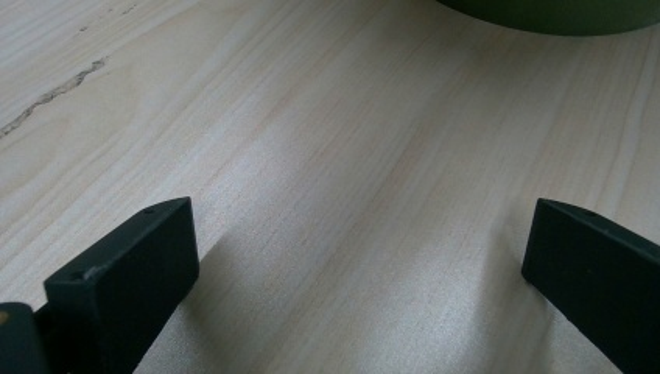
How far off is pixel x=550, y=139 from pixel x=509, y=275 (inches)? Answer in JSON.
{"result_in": 2.1}
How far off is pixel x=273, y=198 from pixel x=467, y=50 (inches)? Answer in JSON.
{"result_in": 4.0}
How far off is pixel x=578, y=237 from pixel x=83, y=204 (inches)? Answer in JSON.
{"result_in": 5.3}
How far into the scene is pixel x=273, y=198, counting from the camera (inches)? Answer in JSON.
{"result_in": 4.2}
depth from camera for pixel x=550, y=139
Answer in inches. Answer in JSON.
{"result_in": 4.7}
